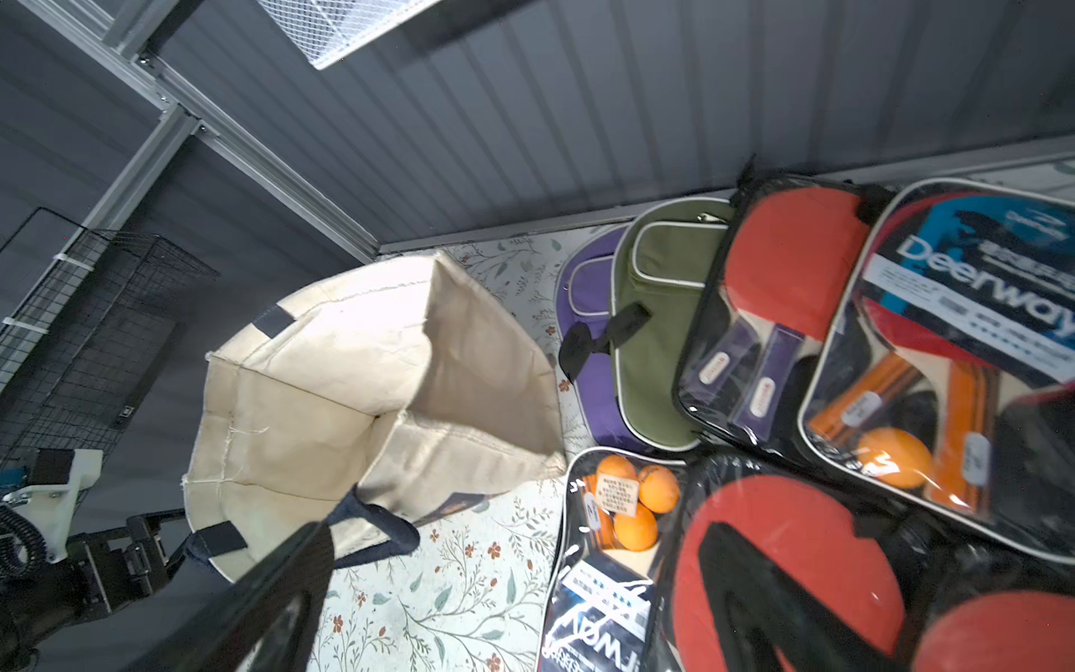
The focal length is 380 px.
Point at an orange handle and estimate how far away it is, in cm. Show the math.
Position in the image: (893, 374)
Endpoints: (823, 438), (906, 360)
Apparent size = √((906 − 823)² + (438 − 360)²) = 114 px
Physical size ≈ 8.8 cm
Depth = focal length × physical size ÷ apparent size = 380 × 8.8 ÷ 114 = 29.3 cm
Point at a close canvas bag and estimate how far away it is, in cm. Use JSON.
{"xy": [386, 386], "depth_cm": 54.4}
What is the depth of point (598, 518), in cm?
37.8
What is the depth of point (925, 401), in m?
0.29
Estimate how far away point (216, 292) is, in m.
0.66
